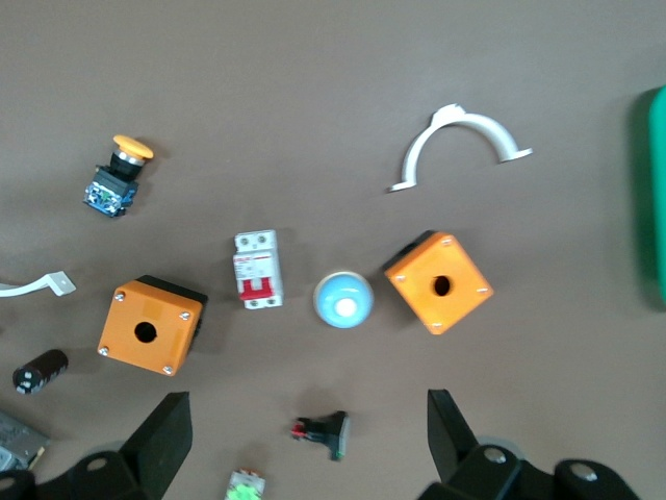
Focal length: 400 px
Q1. To put the orange box at x=435, y=276 at the image centre by turning the camera, should the camera turn right or left?
A1. Right

Q2. If one sentence says the capacitor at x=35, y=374 is not left of centre and another says the capacitor is not right of centre, which sentence is correct, the second or the first?
A2. The second

Q3. If the capacitor is tapped gently on its left side as the camera sees it, so it shifts a bit, are the blue dome and the capacitor further apart or closer together afterwards?
A3. Closer together

Q4. Does the left half of the photo contain more or less of the orange box at x=435, y=276 than the right half?
A4. Less

Q5. Calling sorted(objects, key=lambda o: o.y) on pixel coordinates with y pointing down, which is last, the circuit breaker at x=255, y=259 or the capacitor?
A5. The capacitor

